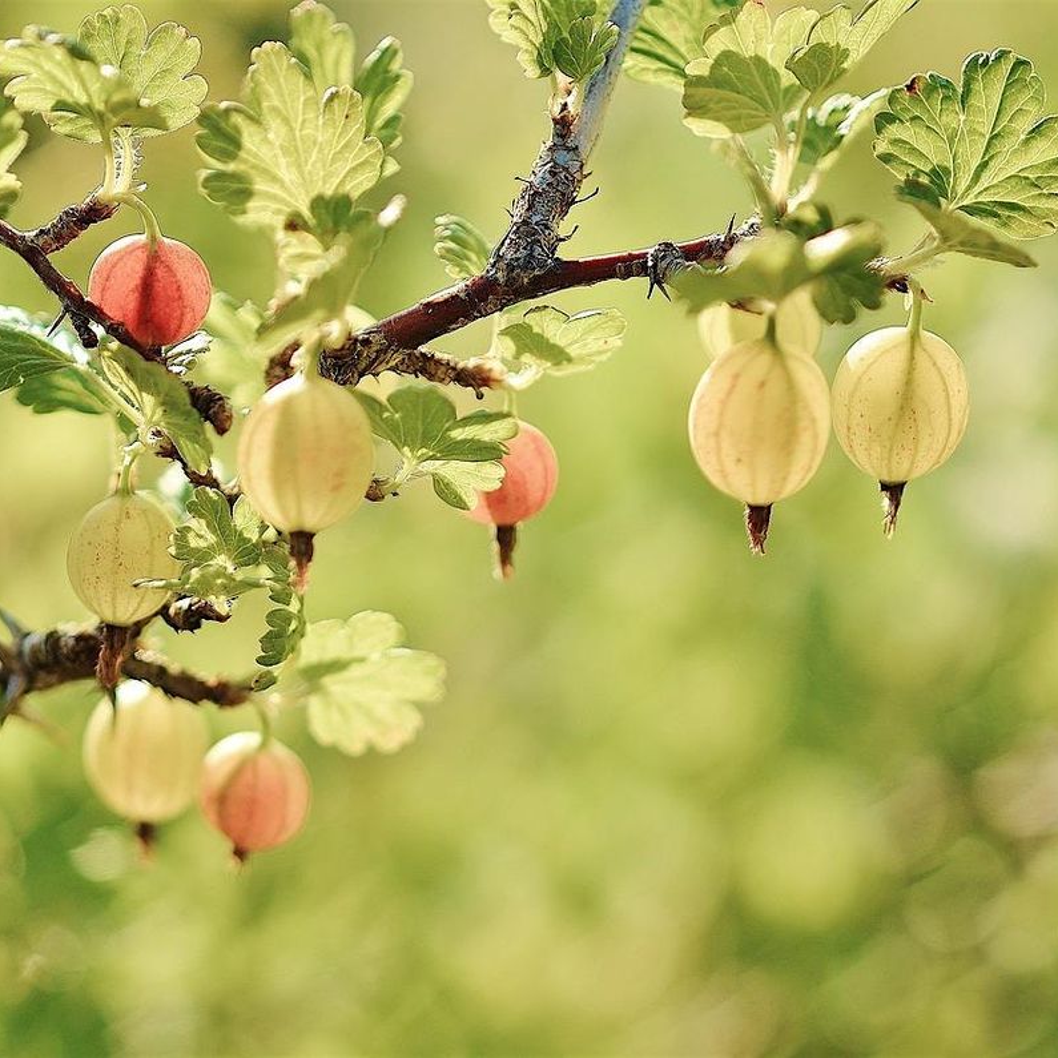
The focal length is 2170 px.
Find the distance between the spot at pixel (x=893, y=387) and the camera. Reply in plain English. The distance from the camera to the spot at pixel (x=893, y=387) comes out to 256mm.
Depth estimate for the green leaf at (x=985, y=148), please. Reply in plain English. The depth at the green leaf at (x=985, y=148) is 250mm.
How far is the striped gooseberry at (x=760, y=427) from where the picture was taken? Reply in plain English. From the lens, the striped gooseberry at (x=760, y=427) is about 246mm away.
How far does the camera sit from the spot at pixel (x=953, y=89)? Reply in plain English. By my estimate, the spot at pixel (x=953, y=89) is 249mm from the camera.
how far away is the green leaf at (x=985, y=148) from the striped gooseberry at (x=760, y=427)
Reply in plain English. The 3D distance between the striped gooseberry at (x=760, y=427) and the green leaf at (x=985, y=148) comes to 42mm.
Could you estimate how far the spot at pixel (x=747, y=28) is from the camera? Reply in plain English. From the viewpoint of this photo, the spot at pixel (x=747, y=28) is 252mm away.
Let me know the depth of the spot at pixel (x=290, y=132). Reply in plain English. The depth of the spot at pixel (x=290, y=132) is 242mm.
